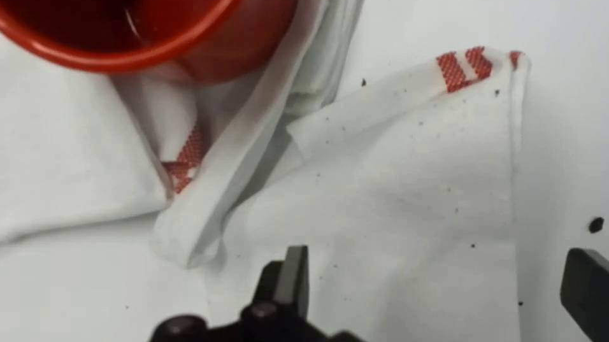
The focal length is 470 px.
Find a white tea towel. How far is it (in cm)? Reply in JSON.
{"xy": [47, 160], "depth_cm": 22.8}
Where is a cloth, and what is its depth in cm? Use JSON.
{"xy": [386, 192], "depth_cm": 20.9}
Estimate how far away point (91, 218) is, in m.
0.219
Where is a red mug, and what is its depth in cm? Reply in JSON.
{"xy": [112, 30], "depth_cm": 19.4}
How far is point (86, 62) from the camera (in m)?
0.132
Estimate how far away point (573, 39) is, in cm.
19.5
